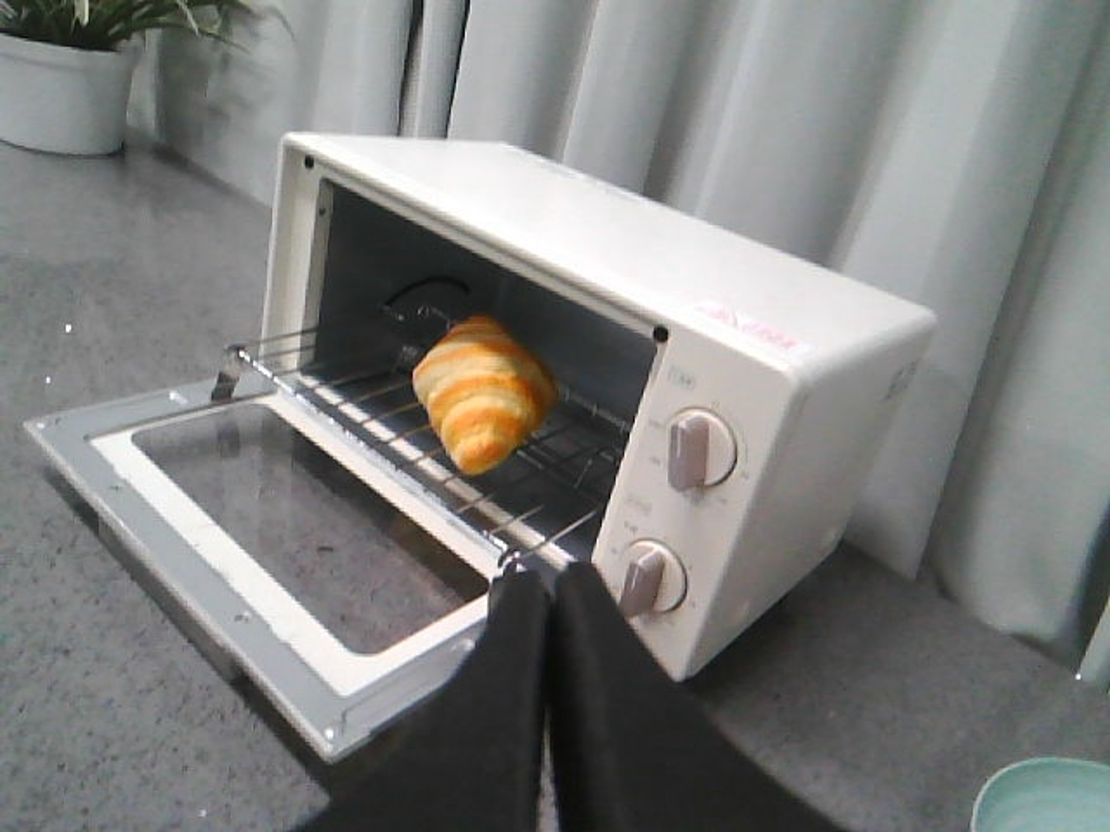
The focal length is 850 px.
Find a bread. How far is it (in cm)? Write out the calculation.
Position in the image: (483, 389)
Edge pixels: (437, 434), (522, 349)
Span in pixels = sqrt((522 - 437)^2 + (434 - 349)^2) = 120 px
Physical span: about 7.1 cm
Distance = focal length * physical span / span in pixels = 850 * 7.1 / 120 = 50.3 cm
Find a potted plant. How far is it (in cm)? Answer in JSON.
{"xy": [66, 51], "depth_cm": 97.9}
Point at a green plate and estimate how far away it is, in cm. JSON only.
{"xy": [1050, 793], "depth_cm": 45.5}
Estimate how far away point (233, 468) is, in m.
0.520
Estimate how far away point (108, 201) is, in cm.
92.7
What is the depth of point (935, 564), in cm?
64.6
